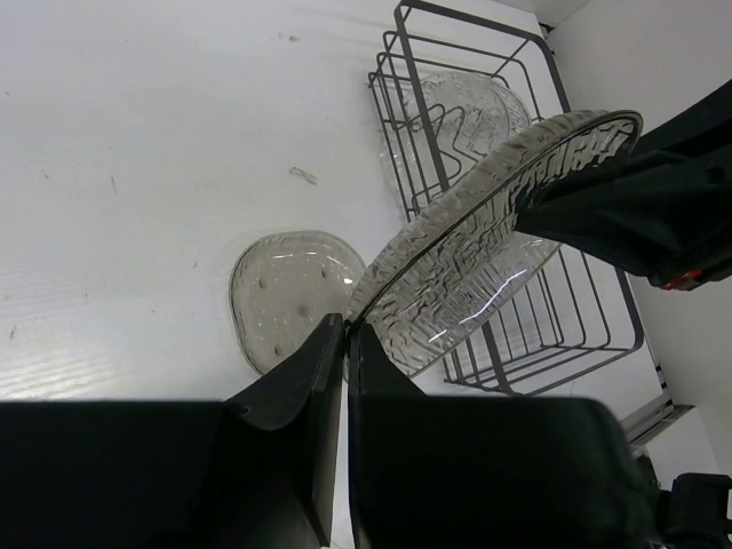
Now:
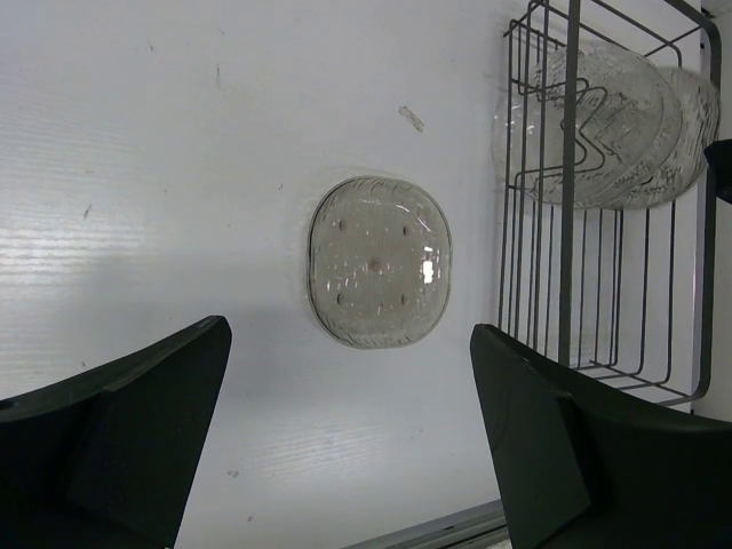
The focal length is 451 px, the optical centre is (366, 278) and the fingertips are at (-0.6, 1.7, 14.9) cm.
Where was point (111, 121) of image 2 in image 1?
[19, 247]
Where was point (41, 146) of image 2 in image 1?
out of view
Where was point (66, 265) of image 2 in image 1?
[2, 387]
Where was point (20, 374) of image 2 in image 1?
out of view
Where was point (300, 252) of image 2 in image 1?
[228, 318]
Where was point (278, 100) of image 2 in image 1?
[174, 190]
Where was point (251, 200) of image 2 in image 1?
[168, 283]
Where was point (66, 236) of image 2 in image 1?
out of view
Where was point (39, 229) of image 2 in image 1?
out of view
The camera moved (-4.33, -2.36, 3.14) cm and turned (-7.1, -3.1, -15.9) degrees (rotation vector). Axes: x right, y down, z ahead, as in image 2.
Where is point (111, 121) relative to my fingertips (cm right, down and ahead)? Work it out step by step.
Same point in image 1: (19, 247)
Lens distortion: small
With the camera's turn undone = (19, 247) rotated by (7.1, 3.1, 15.9) degrees = (76, 103)
Disparity in x = 76 - 111 = -35 px
Pixels from centre = 76 - 366 = -290 px
Depth = (focal length * move right - pixels from centre * move ahead) / disparity = (451 * (-4.33) - (-290) * 3.14) / (-35) = (-1952.83 - (-910.6)) / (-35) = -1042.23 / (-35) = 29.8 cm
Right of the camera: about -17.1 cm
Down from the camera: about -10.5 cm
Offset = (right, down, depth) - fingertips = (-17.1, -10.5, 29.8) - (-0.6, 1.7, 14.9) = (-16.5, -12.2, 14.9) cm
Between the fingers? no
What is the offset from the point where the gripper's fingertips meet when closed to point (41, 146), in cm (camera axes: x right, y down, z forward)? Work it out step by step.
Same point in image 1: out of view, so can't triangulate
Depth: about 27.1 cm
Right of the camera: about -19.8 cm
Down from the camera: about -8.0 cm
Offset = (right, down, depth) - fingertips = (-19.8, -8.0, 27.1) - (-0.6, 1.7, 14.9) = (-19.2, -9.7, 12.2) cm
Between the fingers? no
